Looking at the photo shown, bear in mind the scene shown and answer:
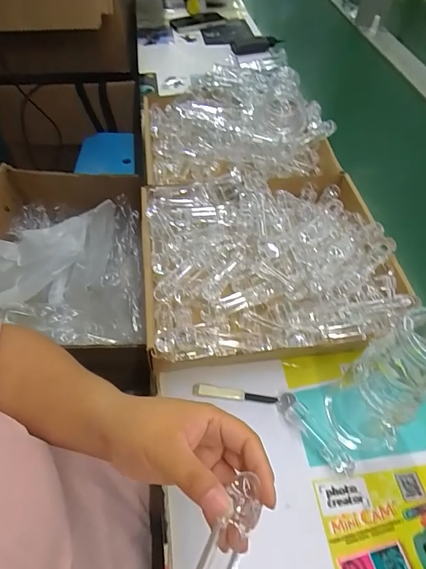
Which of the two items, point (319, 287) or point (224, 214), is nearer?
point (319, 287)

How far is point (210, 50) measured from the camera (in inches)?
39.84

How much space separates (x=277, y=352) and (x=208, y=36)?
100.5cm

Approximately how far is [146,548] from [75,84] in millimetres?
1175

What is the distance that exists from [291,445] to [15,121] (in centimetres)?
125.5

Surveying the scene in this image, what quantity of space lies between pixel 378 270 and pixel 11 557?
1.481 feet

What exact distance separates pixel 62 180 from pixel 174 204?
16.83 inches

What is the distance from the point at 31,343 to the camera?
376 millimetres

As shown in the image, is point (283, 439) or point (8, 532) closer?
point (8, 532)

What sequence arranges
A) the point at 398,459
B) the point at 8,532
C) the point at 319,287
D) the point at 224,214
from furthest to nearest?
the point at 224,214 > the point at 319,287 > the point at 398,459 > the point at 8,532

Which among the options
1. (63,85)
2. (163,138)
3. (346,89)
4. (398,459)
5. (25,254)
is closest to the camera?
(398,459)

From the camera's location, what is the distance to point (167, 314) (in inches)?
18.49

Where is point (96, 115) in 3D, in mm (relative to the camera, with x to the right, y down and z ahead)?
(-370, -537, 1181)

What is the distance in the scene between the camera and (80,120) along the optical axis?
3.947ft

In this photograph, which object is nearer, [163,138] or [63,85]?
[163,138]

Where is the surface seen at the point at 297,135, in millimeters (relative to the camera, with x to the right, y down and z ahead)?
(143, -253, 639)

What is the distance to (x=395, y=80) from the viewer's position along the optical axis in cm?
72.9

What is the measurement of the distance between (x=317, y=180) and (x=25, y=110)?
941 millimetres

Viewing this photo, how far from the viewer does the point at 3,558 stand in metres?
0.230

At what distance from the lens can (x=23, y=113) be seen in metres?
1.109

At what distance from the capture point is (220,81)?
76.2 centimetres

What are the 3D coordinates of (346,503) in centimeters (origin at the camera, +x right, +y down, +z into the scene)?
(12.8, 21.0, 37.3)

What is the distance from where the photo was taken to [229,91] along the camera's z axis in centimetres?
73.6
